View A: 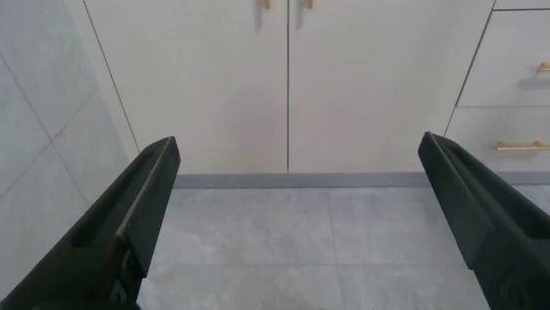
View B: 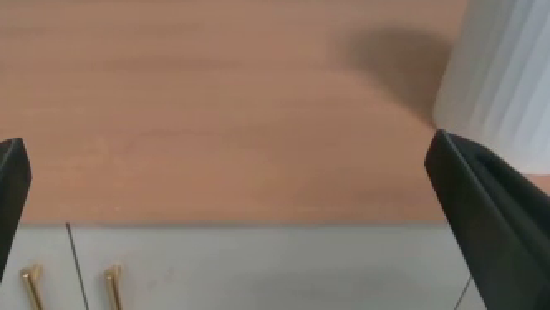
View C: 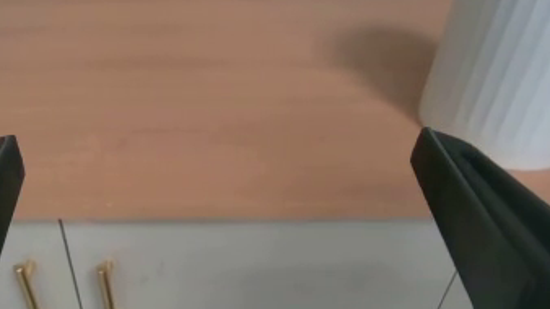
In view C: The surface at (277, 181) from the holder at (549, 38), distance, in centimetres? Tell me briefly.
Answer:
About 24.5cm, straight-line.
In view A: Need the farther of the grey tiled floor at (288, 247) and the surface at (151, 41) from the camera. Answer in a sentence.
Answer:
The farther one is the grey tiled floor at (288, 247).
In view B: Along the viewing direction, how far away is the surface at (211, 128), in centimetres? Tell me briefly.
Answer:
Estimated at 55.6cm.
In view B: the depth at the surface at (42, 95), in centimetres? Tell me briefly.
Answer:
About 58.3cm.
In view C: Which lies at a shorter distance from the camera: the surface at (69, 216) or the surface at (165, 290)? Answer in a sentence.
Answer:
I'd say the surface at (69, 216).
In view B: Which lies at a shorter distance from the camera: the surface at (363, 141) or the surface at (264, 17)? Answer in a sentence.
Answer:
The surface at (363, 141) is closer.
